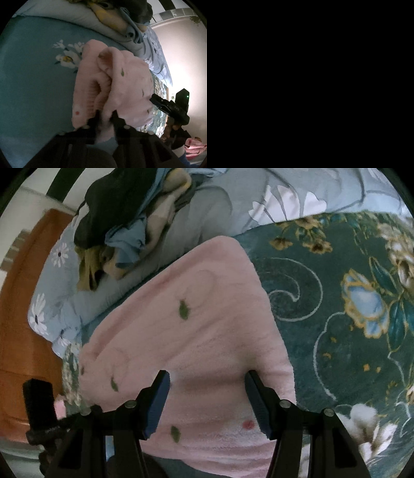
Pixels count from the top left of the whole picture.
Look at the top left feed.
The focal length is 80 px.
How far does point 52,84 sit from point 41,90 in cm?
2.7

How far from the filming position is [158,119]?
0.565 m

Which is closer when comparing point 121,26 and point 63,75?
point 63,75

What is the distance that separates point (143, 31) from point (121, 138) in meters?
0.429

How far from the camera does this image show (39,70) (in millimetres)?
120

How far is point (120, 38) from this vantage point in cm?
27.0

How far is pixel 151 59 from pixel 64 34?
0.491m

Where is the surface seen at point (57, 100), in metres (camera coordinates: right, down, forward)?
(-0.095, 0.021, 0.140)

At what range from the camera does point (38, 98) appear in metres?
0.115

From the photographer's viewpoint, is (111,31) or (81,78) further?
(111,31)

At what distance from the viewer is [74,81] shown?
0.546 feet

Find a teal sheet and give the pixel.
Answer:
(32, 84)

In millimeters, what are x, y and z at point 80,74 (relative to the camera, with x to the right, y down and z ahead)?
(-50, -33, 153)

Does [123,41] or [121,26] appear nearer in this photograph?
[121,26]

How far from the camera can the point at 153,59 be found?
42.3 cm

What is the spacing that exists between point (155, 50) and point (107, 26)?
0.426 metres

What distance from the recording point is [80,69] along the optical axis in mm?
154

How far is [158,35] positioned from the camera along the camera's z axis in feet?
5.347

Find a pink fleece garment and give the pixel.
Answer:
[124, 82]
